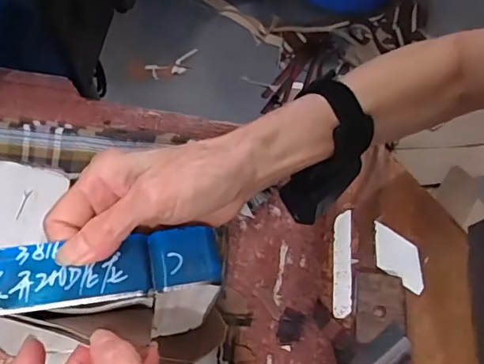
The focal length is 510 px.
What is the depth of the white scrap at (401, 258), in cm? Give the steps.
Edges: (375, 221), (420, 294)
Real size ≈ 7.5 cm
Apparent size = √((420 - 375)² + (294 - 221)²) = 86 px
Depth = focal length · real size / apparent size = 510 · 7.5 / 86 = 44.5 cm
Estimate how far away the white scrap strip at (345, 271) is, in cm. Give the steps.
Edges: (345, 210), (343, 318)
Real size ≈ 9.4 cm
Apparent size = √((345 - 343)² + (318 - 210)²) = 108 px
Depth = focal length · real size / apparent size = 510 · 9.4 / 108 = 44.4 cm
